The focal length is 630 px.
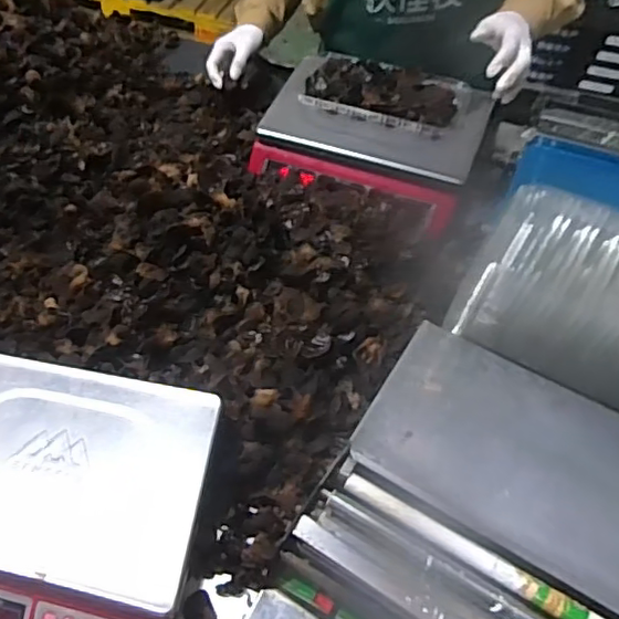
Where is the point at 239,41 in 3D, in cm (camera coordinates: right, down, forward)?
(-12.8, -43.7, 103.4)

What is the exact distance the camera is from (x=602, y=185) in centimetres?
85.7

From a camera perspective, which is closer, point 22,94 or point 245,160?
point 22,94

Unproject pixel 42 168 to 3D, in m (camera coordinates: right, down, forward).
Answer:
(-0.360, -0.190, 0.783)

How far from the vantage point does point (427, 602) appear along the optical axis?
0.499m

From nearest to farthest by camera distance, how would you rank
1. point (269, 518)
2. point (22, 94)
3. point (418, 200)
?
1. point (269, 518)
2. point (22, 94)
3. point (418, 200)

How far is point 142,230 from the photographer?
2.522ft

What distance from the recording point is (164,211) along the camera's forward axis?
0.774m

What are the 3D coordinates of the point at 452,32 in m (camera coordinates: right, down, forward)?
(0.205, -0.446, 1.112)

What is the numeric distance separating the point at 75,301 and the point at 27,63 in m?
0.360

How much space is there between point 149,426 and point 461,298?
1.076 feet

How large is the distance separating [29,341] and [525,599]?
22.20 inches

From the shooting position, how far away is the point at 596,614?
0.518 meters

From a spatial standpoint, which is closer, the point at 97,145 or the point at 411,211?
the point at 97,145

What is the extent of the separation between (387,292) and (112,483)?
0.430m

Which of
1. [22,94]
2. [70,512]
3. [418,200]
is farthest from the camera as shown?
[418,200]

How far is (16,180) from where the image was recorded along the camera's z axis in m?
0.771

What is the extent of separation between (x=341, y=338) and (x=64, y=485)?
350mm

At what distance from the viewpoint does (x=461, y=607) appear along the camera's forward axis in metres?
0.504

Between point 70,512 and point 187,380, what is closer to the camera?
point 70,512

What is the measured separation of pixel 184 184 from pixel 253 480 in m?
0.362

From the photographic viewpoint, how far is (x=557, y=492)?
582 mm

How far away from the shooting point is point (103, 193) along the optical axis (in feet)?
2.561
